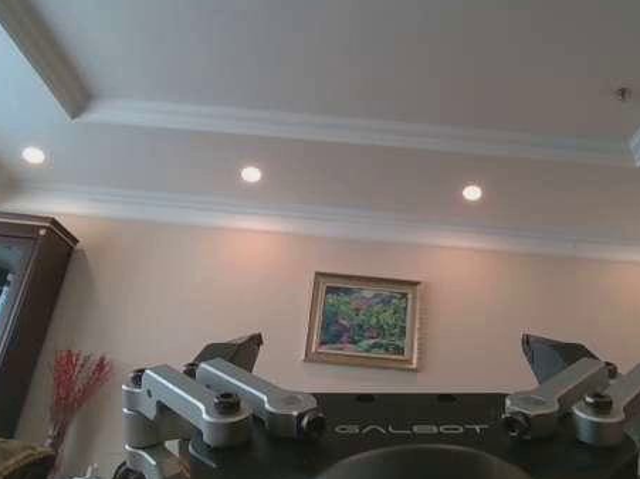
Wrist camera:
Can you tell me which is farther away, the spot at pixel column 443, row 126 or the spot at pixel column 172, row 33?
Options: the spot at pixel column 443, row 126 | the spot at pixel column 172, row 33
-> the spot at pixel column 443, row 126
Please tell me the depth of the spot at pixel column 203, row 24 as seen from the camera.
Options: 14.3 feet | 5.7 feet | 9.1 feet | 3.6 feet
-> 9.1 feet
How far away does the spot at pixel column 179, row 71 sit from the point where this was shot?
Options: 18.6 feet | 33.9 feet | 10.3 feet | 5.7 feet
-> 10.3 feet
